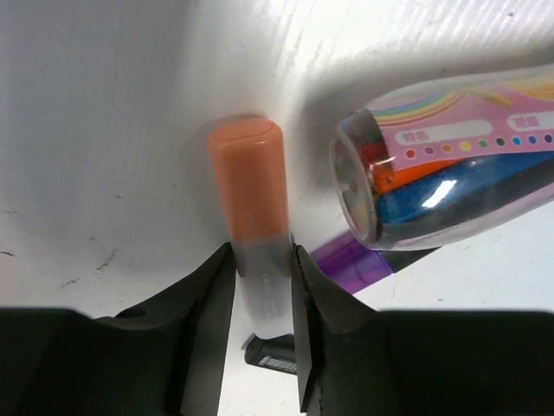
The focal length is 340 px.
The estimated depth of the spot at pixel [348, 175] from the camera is 100 millimeters.
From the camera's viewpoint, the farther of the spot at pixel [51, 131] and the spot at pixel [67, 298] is the spot at pixel [67, 298].
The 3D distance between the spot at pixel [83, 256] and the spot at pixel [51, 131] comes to 56 millimeters.
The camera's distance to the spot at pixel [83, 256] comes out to 140 millimeters.
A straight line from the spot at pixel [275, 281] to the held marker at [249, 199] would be 46 millimeters long.
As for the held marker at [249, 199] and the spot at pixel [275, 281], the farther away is the spot at pixel [275, 281].
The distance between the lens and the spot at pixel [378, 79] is 110 millimeters.
